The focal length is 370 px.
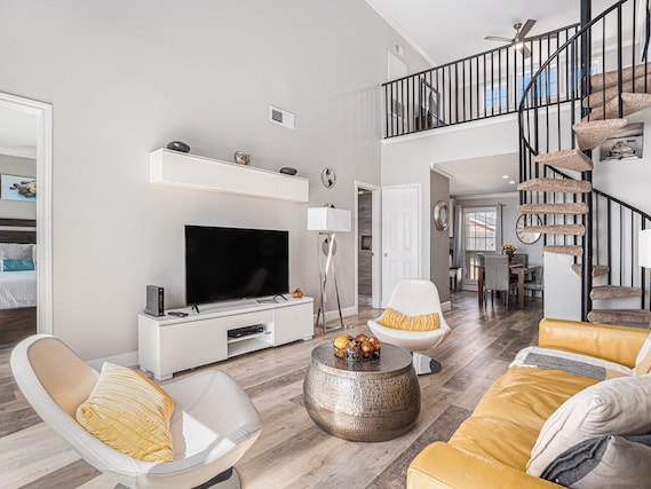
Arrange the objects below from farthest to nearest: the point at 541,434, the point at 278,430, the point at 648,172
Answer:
the point at 648,172 → the point at 278,430 → the point at 541,434

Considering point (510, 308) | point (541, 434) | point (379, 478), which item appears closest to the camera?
point (541, 434)

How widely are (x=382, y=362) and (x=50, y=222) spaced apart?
2781 mm

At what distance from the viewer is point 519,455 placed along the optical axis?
126cm

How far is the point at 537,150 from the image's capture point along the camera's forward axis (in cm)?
436

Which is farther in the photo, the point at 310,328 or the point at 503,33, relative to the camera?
the point at 503,33

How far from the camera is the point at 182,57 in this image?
3.78 metres

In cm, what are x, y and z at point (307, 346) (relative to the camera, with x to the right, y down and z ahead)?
(-20, 116, 415)

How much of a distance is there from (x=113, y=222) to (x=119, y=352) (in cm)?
116

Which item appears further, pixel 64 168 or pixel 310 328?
pixel 310 328

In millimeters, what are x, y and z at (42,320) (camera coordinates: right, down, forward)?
(-2234, 599, 2973)

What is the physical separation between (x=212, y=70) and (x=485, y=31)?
5997mm

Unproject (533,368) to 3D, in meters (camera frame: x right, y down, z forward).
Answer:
(1.23, 0.73, 2.12)

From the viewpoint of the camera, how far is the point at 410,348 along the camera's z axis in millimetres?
3168

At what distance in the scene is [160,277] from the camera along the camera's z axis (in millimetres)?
3639

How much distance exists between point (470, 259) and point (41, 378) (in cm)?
954

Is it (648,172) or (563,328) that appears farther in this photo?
(648,172)

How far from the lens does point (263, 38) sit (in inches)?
180

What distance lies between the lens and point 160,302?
326cm

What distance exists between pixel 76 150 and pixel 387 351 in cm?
299

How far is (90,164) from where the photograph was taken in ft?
10.5

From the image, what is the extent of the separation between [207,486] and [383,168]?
18.6 feet

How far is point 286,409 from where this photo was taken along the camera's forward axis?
2545 millimetres
